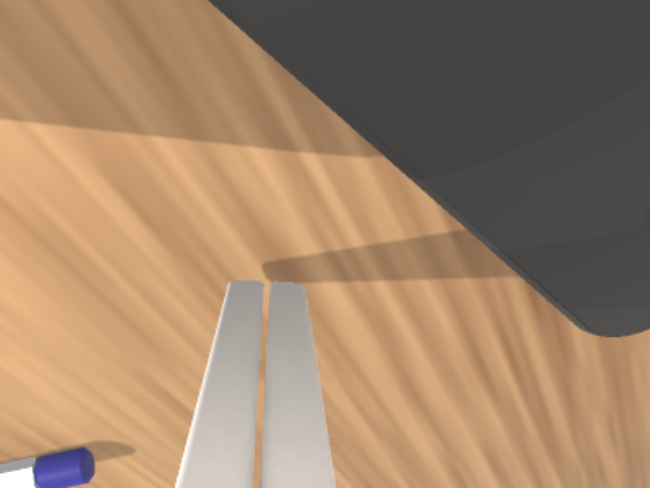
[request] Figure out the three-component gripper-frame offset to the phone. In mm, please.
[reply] right: 33 millimeters, up: 39 millimeters and back: 11 millimeters
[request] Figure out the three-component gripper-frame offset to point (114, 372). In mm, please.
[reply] left: 27 millimeters, down: 23 millimeters and forward: 7 millimeters
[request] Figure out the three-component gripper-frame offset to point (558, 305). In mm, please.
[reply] right: 48 millimeters, down: 7 millimeters and forward: 6 millimeters
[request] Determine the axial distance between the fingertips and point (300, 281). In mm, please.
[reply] ~6 millimeters
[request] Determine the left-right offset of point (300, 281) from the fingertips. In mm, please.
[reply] right: 5 millimeters
